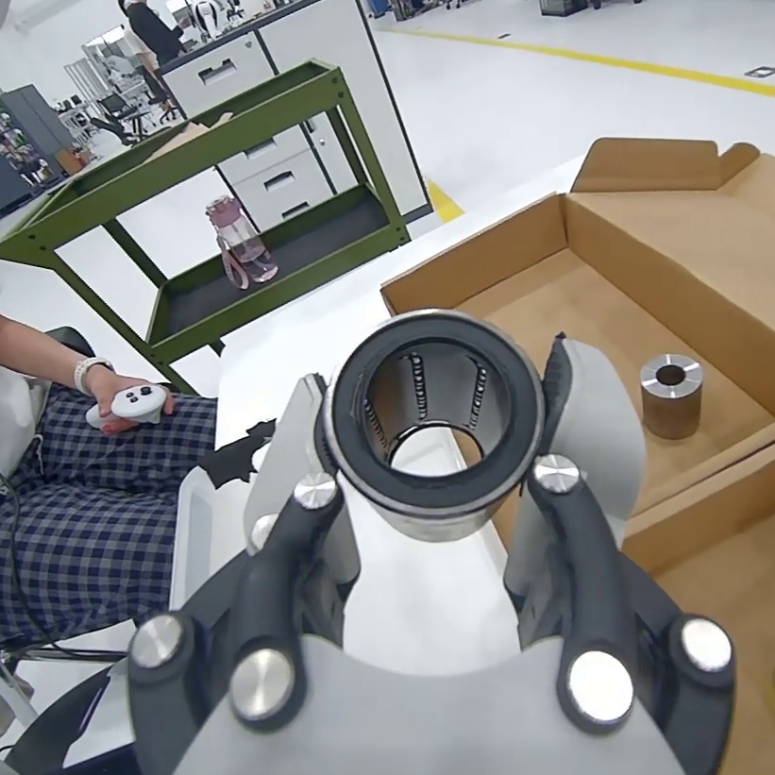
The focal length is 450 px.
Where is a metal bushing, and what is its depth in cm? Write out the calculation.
Pixel: (670, 381)
Edges: (671, 354), (671, 439)
Apparent size = 439 - 354 = 85 px
Physical size: about 6.0 cm
Depth = focal length * physical size / apparent size = 450 * 6.0 / 85 = 31.8 cm
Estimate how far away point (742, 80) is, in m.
1.973
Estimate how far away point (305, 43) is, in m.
1.616
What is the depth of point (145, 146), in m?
1.045
